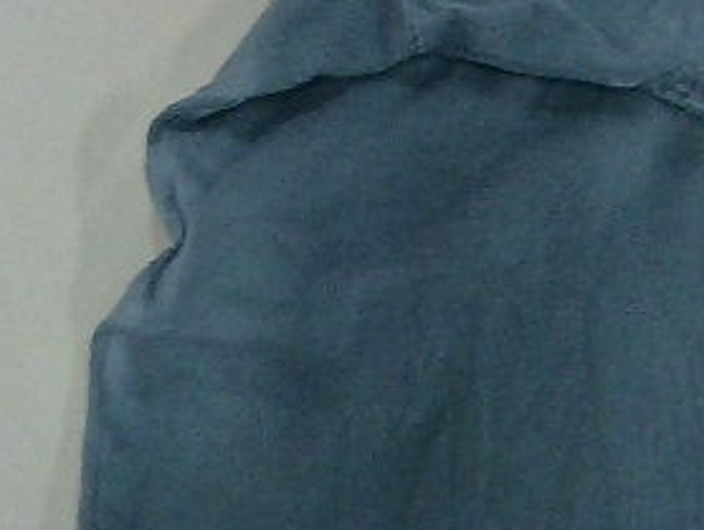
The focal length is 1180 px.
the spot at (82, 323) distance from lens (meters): 0.319
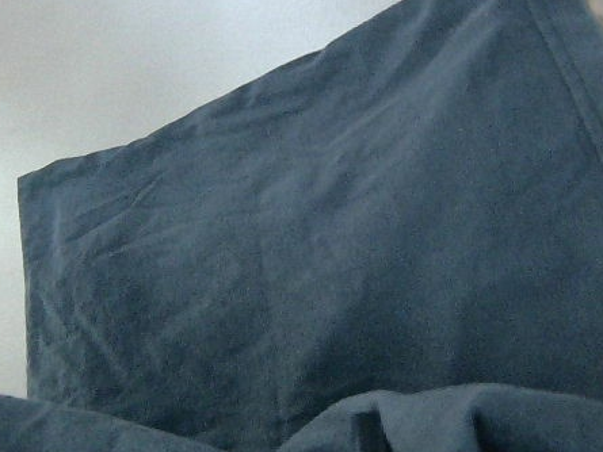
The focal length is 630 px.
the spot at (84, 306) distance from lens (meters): 0.361
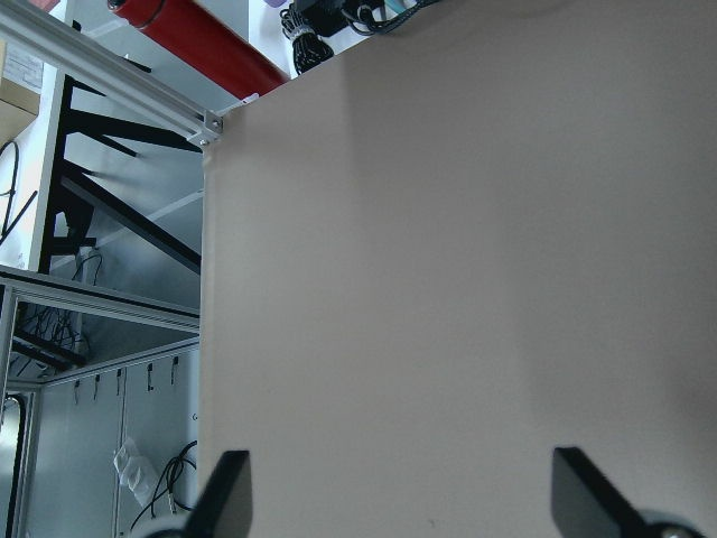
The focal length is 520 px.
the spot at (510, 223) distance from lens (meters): 0.403
